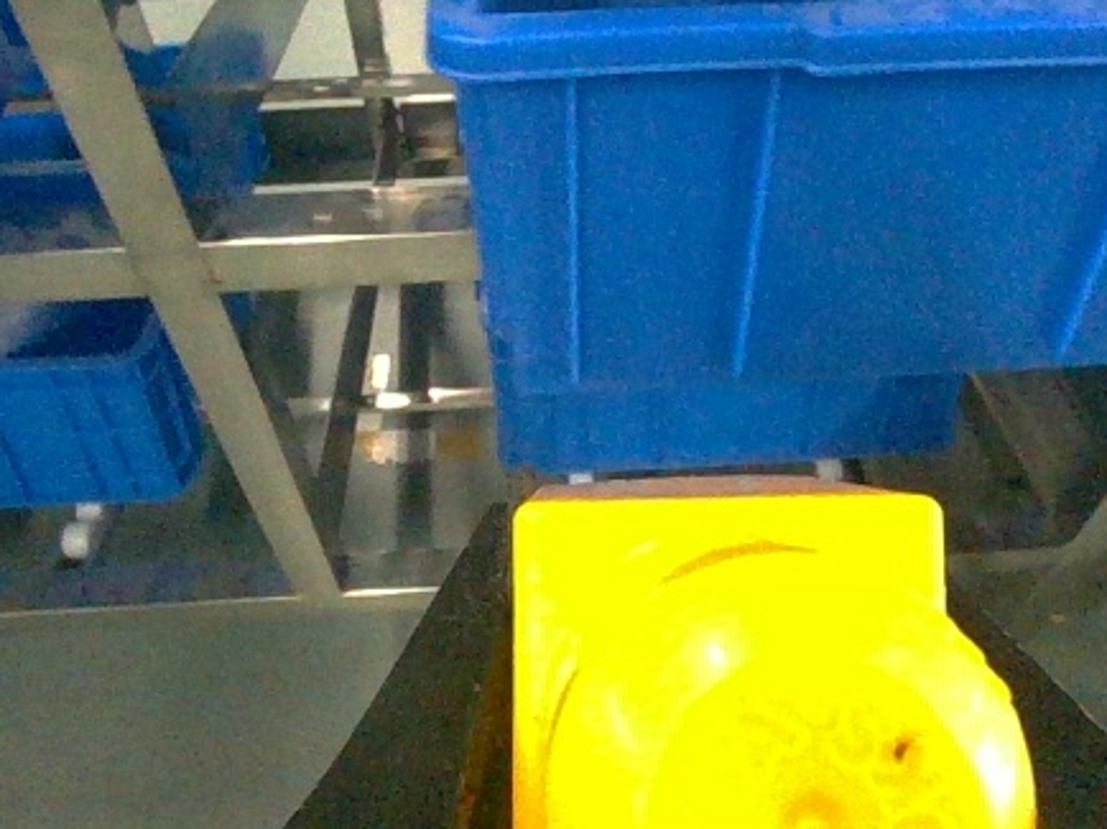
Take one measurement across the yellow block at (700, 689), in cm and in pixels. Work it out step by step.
Physical size ≈ 3.2 cm
Edges: (513, 689), (1008, 689)
Size in pixels = 1008 - 513 = 495 px
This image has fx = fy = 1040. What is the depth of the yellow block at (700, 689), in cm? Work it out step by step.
Distance = focal length · physical size / size in pixels = 1040 · 3.2 / 495 = 6.7 cm
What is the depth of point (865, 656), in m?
0.060
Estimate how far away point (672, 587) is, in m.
0.069
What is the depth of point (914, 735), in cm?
6.0
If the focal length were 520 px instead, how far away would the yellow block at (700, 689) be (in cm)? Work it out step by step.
Distance = focal length · physical size / size in pixels = 520 · 3.2 / 495 = 3.4 cm
